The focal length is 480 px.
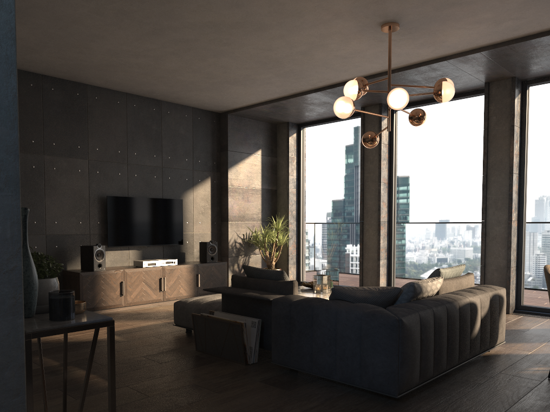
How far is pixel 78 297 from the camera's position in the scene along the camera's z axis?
5930 mm

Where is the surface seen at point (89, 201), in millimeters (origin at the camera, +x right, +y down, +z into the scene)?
(-2550, -59, 6585)

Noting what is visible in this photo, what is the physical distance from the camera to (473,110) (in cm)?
680

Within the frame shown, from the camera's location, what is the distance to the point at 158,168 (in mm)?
7400

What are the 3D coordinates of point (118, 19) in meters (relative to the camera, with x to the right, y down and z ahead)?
(-1.46, -1.72, 4.62)

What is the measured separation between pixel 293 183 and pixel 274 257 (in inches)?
57.2

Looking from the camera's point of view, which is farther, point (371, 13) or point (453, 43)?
point (453, 43)

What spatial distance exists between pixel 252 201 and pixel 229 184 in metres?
0.60

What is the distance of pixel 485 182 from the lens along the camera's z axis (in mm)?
6350

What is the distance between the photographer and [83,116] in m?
6.58

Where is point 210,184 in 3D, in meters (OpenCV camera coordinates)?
(-1.08, -0.35, 8.12)

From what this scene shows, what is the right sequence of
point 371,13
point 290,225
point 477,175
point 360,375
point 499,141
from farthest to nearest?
point 290,225 → point 477,175 → point 499,141 → point 371,13 → point 360,375

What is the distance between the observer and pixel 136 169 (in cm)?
713

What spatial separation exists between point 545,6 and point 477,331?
2.89 m

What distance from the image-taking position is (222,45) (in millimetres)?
5251

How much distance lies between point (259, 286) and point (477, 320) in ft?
5.87

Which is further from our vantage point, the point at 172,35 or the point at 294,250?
the point at 294,250

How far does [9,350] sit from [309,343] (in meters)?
2.35

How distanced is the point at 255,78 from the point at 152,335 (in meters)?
3.52

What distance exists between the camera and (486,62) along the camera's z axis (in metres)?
5.66

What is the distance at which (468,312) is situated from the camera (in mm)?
3635

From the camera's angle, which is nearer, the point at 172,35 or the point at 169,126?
the point at 172,35

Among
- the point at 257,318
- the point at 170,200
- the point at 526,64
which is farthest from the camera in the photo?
the point at 170,200
